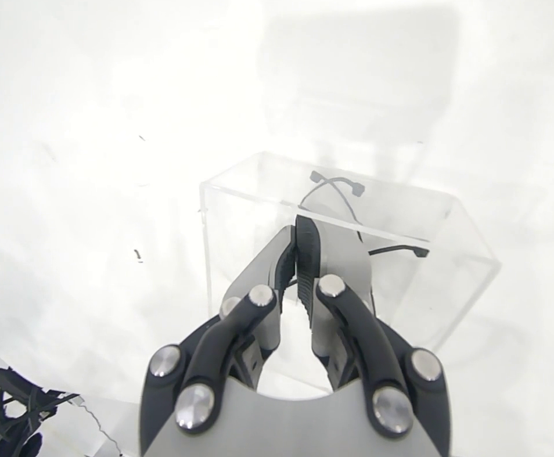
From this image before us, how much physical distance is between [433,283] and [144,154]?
0.165 m

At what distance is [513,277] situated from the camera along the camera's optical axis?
106mm

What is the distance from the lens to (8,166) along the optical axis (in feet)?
0.640

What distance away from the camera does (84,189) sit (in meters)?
0.178

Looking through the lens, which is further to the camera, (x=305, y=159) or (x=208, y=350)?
(x=305, y=159)

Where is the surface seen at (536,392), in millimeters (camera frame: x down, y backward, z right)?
(88, -130, 140)

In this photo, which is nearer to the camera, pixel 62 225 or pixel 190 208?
pixel 190 208

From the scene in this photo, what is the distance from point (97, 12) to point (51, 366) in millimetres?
470

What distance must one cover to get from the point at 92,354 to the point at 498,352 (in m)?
0.392

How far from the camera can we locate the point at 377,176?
0.349 feet

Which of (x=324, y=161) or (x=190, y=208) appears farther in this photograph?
(x=190, y=208)

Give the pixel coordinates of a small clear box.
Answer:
(250, 198)

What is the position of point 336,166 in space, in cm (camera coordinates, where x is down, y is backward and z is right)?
(-2.7, -11.1, 2.6)

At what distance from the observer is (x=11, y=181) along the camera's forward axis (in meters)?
0.202

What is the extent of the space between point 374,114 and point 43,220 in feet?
0.819

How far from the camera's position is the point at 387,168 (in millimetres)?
103

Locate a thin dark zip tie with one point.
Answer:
(316, 187)

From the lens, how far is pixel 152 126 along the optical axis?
0.136 meters

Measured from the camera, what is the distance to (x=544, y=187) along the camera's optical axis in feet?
0.283
